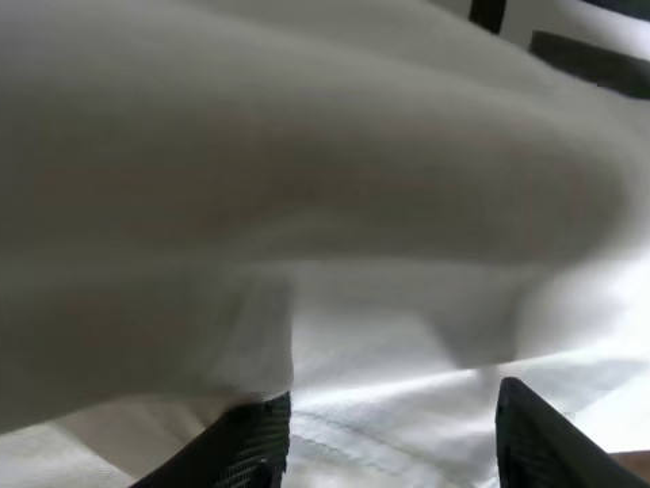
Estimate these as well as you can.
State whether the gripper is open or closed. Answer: The gripper is open, with a wide gap between its fingers.
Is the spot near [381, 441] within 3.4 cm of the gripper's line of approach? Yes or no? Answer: Yes
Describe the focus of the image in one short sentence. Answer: Much of the image is blurry, especially the pale material in the upper part.
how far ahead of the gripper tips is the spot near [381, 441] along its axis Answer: Approx. 0.8 cm.
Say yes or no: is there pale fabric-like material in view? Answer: Yes, pale fabric-like material fills most of the view.
